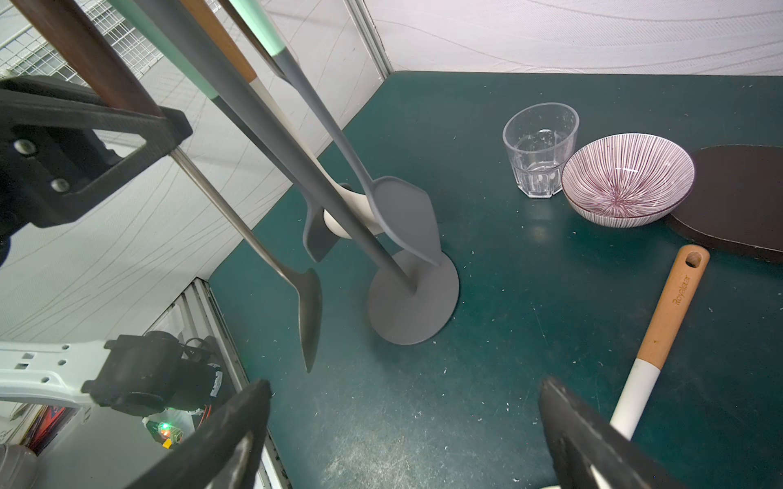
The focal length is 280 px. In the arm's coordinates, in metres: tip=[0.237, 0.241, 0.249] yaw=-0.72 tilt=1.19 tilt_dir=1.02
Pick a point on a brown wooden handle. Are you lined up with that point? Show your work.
Brown wooden handle: at (99, 62)
Going straight down, the gripper lands at: (501, 450)
Gap right in the image ~ -0.131 m
Gap up in the image ~ 0.139 m
Image right, in the arm's axes = (cos(yaw), sin(yaw)) = (cos(-0.72), sin(-0.72)) = (0.752, -0.659)
Image up, in the arm's axes = (-sin(yaw), cos(yaw)) = (0.659, 0.752)
Move = gap right * image right + gap up * image up = -0.131 * (0.752, -0.659) + 0.139 * (0.659, 0.752) = (-0.007, 0.191) m
New position = tip + move = (0.237, 0.241) + (-0.007, 0.191) = (0.230, 0.432) m
Length of the move = sqrt((-0.007)**2 + 0.191**2) = 0.191 m
Lined up (within 0.02 m)? 0.191 >= 0.02, so no
